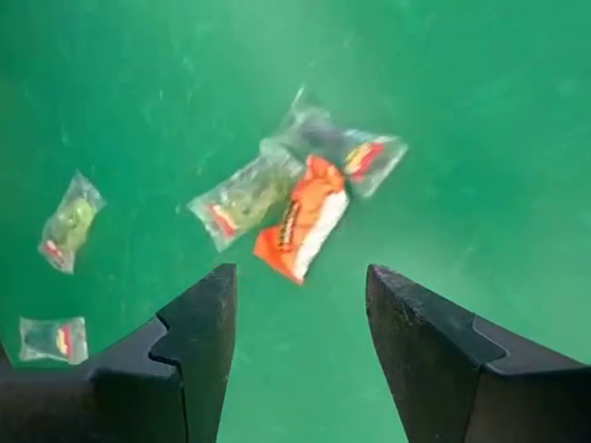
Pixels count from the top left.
From the fingertips, how far forward (along the gripper axis) is the orange candy? Use centimetres. Answer: Approximately 11.2 cm
